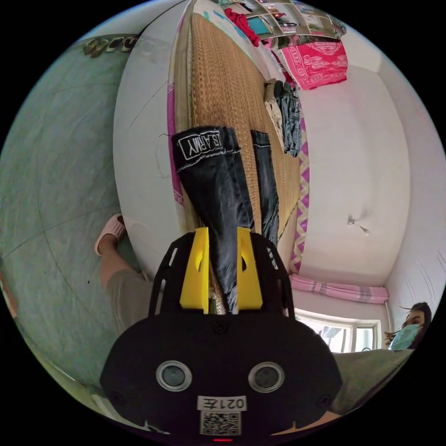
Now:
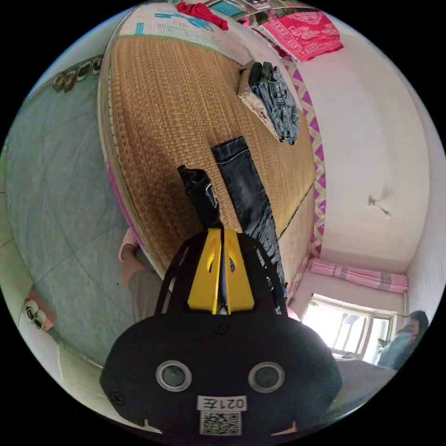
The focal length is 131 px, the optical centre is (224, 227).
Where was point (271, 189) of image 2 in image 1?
[278, 190]
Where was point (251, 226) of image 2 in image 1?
[267, 217]
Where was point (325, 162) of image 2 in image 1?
[310, 183]
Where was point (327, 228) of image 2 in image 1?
[306, 246]
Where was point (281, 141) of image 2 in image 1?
[285, 152]
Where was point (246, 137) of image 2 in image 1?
[268, 136]
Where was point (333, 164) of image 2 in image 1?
[317, 186]
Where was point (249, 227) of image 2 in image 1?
[266, 217]
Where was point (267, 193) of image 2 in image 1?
[277, 191]
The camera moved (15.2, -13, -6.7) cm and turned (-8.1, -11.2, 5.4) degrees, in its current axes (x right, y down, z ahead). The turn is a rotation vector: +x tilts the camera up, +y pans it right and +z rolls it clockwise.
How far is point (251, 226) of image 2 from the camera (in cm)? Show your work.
Match in image 1: (267, 217)
Lens distortion: small
Without the rotation = (267, 217) rotated by (8.1, 11.2, -5.4) degrees = (297, 190)
Disparity in x = 297 - 251 = 46 px
Pixels from centre = 297 - 224 = 73 px
Depth = (focal length × move right - pixels from centre × move ahead) / disparity = (131 × 15.2 - 73 × (-6.7)) / 46 = (1991.2 - (-489.1)) / 46 = 2480.3 / 46 = 53.9 cm
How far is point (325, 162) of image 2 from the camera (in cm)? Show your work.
Match in image 1: (310, 183)
Lens distortion: too large to triangulate
Estimated depth ≈ 153.5 cm
